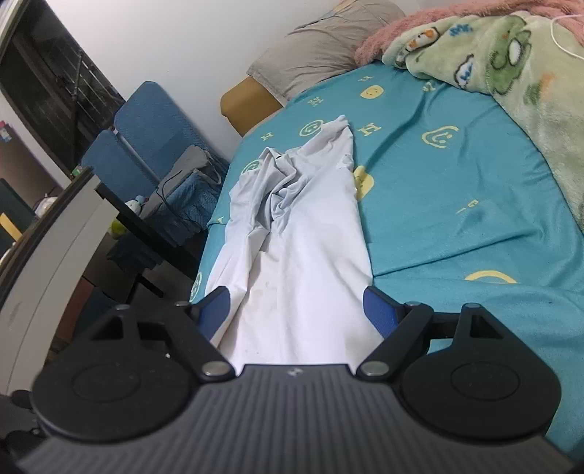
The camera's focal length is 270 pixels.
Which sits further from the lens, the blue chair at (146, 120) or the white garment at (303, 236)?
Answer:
The blue chair.
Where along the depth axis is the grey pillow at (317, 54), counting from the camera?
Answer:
886 millimetres.
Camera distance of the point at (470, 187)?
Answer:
310 millimetres.
